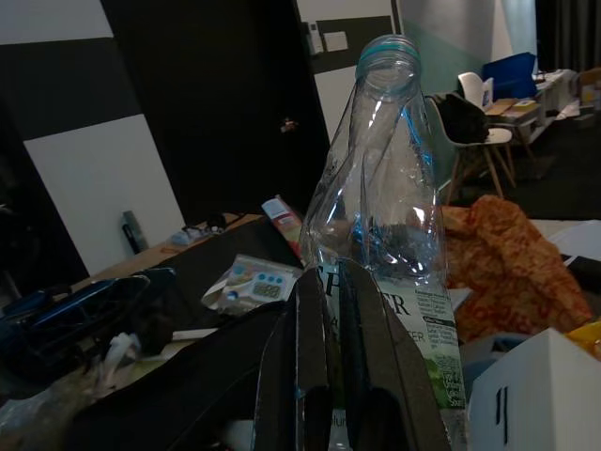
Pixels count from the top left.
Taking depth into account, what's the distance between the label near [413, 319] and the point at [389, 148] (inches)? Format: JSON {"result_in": 2.3}
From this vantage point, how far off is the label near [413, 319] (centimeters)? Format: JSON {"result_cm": 10.9}
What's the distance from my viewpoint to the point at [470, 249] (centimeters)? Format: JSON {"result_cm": 31.2}
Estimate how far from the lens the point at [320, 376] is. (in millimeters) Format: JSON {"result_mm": 68}
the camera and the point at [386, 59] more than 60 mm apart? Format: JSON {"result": true}
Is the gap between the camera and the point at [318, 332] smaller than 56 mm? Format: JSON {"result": false}
